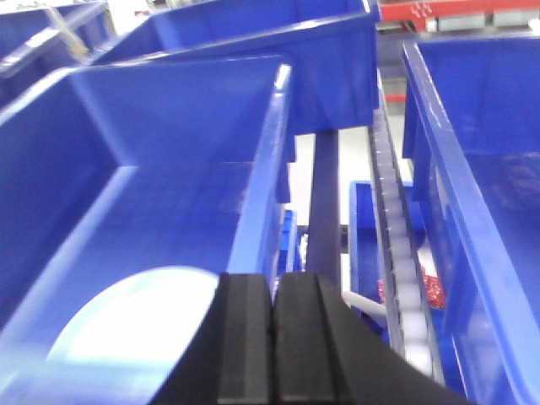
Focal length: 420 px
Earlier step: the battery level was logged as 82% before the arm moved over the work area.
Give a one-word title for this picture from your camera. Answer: Bins
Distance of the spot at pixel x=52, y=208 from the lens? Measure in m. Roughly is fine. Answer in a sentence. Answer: The distance from the camera to the spot at pixel x=52, y=208 is 0.59 metres.
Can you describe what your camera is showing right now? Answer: Several open blue bins stand close together, one holding a round whitish object, with a dark gripper at the bottom of the view.
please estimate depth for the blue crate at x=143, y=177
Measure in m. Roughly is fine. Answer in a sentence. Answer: The depth of the blue crate at x=143, y=177 is 0.68 metres.
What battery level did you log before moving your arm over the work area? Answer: 82%
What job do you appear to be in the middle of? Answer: Picking or sorting items in bins
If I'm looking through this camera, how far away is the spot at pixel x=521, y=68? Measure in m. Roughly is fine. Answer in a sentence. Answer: The camera's distance to the spot at pixel x=521, y=68 comes out to 0.54 metres.
